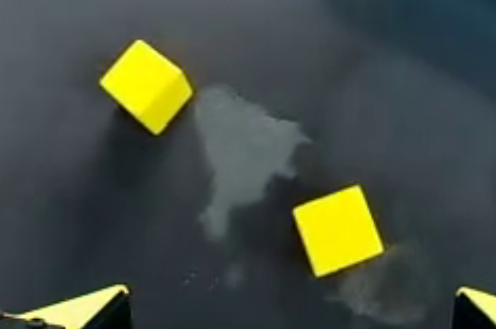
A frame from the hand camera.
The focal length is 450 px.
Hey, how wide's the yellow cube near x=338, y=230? roughly 30 millimeters
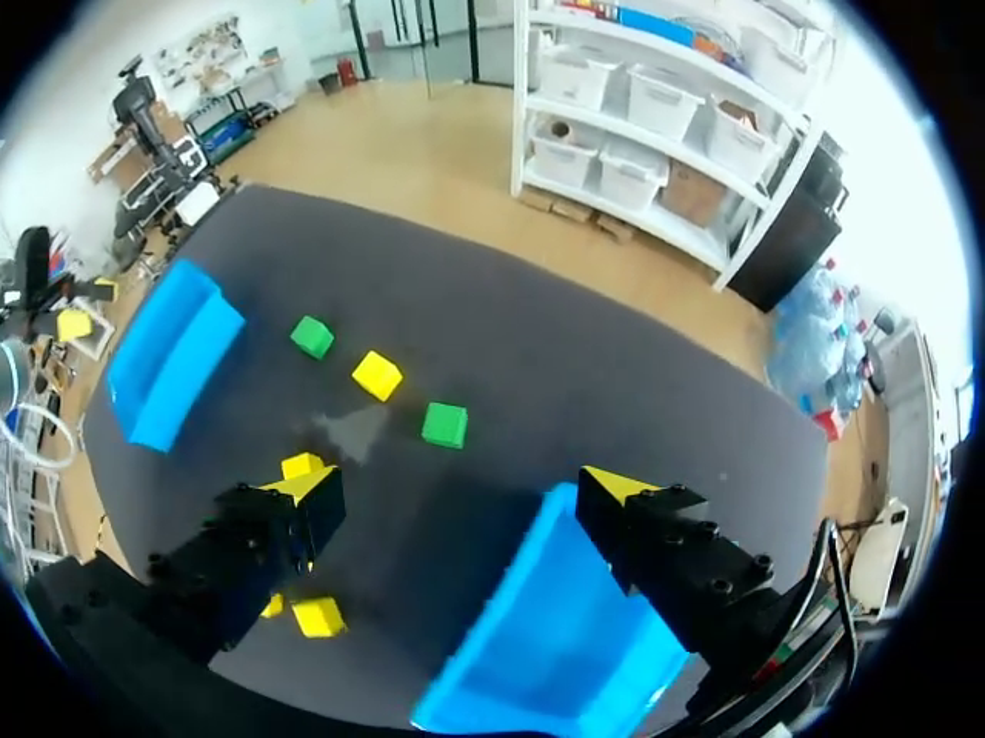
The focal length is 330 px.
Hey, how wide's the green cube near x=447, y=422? roughly 34 millimeters
